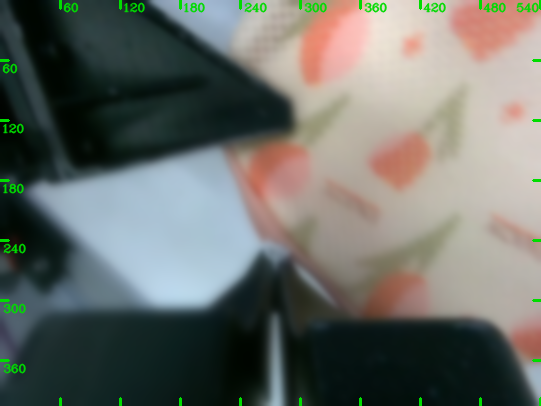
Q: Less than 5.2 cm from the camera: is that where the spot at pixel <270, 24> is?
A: No
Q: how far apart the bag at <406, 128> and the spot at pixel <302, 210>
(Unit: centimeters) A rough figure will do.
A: 5
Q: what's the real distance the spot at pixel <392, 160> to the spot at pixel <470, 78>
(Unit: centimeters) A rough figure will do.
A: 4
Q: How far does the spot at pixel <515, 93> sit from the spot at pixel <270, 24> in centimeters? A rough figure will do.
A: 9
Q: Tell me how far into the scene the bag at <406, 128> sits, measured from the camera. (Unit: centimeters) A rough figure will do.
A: 12
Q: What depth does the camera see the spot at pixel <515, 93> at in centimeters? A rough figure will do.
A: 10
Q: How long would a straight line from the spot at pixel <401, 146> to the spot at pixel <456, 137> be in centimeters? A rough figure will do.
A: 2
